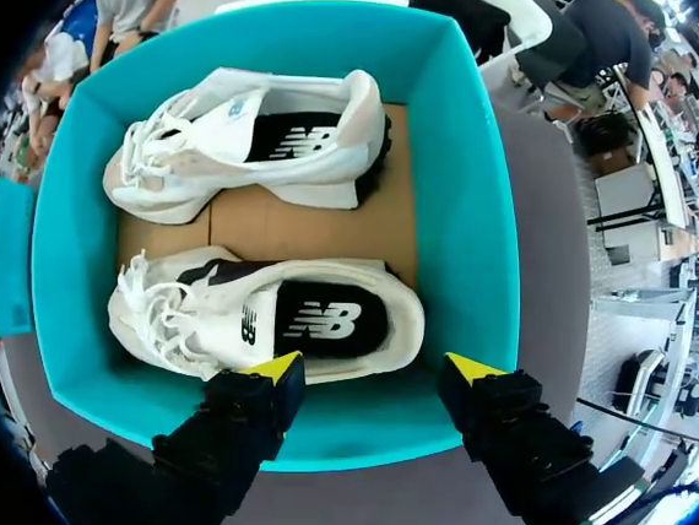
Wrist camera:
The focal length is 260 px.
camera range to the surface at [559, 194] ... 28.0 cm
the surface at [476, 82] range from camera ... 12.1 cm
camera-to-surface at [359, 247] distance ... 24.4 cm
